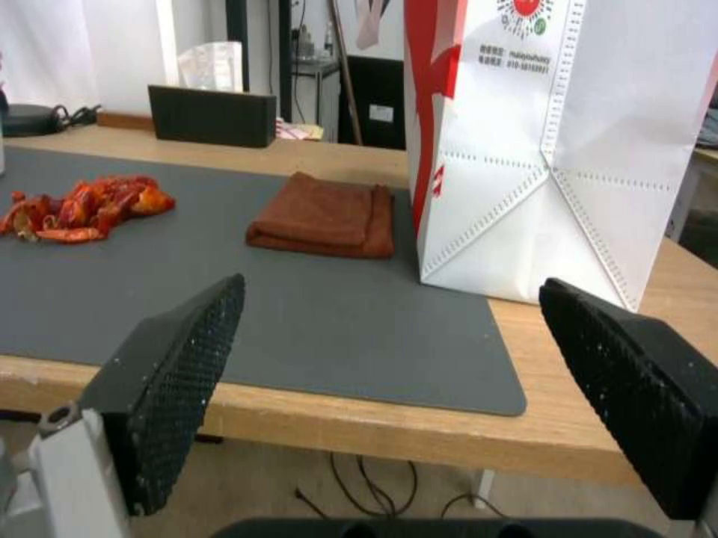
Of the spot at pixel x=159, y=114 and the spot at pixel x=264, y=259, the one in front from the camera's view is the spot at pixel x=264, y=259.
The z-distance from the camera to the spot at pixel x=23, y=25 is seventy-nine centimetres.
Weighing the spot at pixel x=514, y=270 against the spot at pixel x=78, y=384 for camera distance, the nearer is the spot at pixel x=78, y=384.
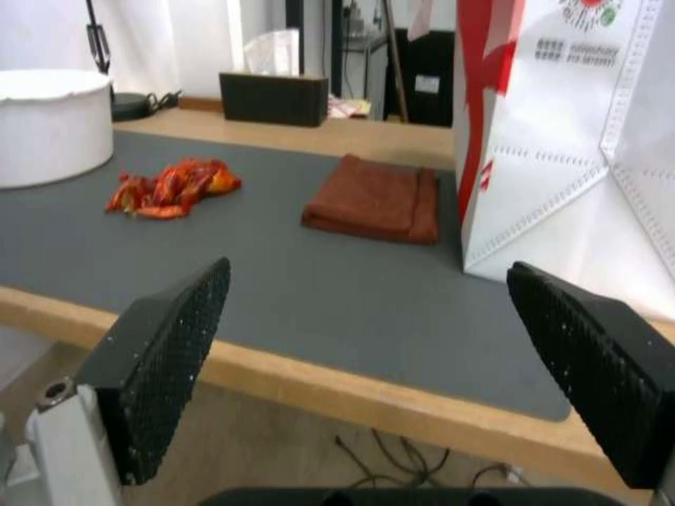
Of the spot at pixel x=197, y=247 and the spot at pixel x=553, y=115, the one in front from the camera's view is the spot at pixel x=553, y=115.
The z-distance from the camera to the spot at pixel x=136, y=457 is seven centimetres.
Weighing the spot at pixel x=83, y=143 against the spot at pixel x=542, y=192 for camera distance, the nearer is the spot at pixel x=542, y=192.
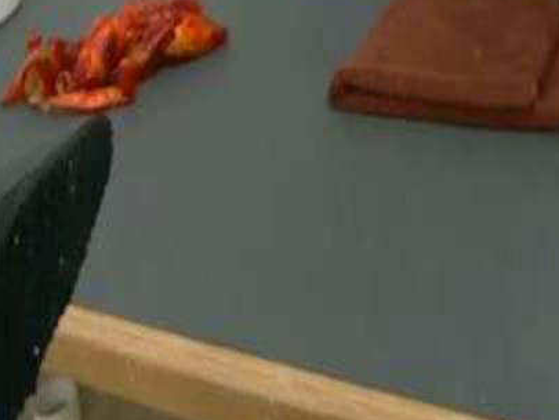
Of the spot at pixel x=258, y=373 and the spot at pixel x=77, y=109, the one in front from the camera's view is the spot at pixel x=258, y=373.
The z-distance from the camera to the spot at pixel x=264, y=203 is thirty-six centimetres.
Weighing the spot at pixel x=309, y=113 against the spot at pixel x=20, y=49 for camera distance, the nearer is the spot at pixel x=309, y=113.
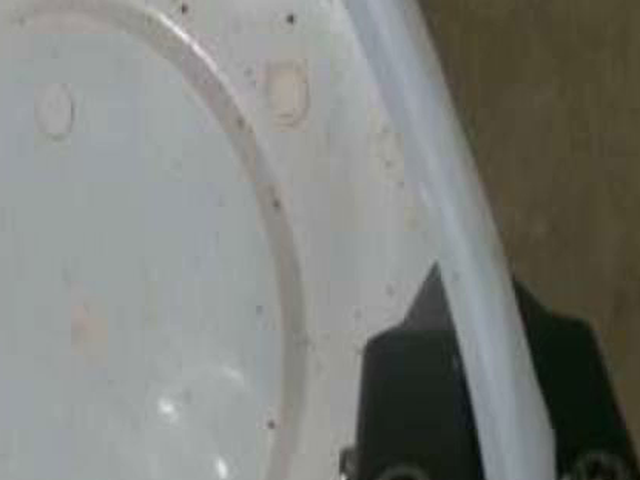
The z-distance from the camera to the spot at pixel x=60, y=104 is nineteen centimetres.
